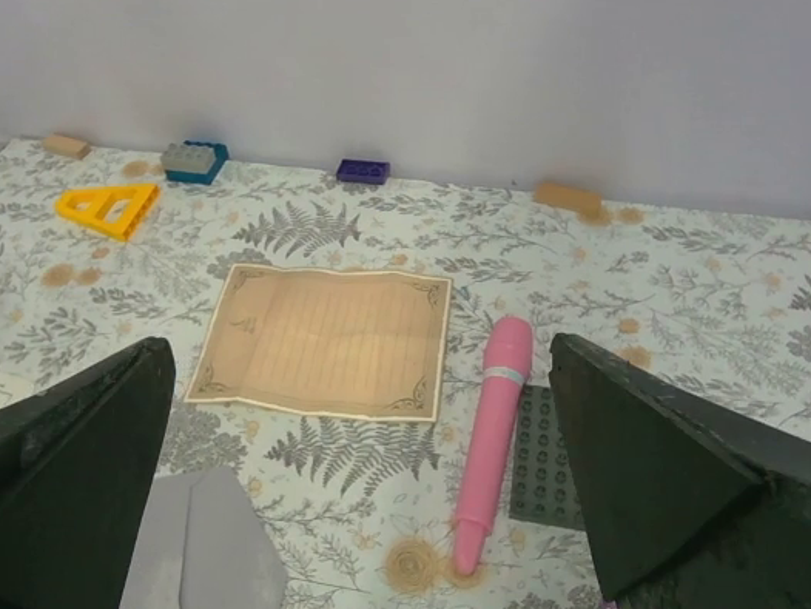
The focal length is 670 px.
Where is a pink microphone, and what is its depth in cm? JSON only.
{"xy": [509, 346], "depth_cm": 61.4}
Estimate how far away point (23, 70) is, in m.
0.906
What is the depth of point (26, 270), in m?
0.808
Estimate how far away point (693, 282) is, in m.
0.694
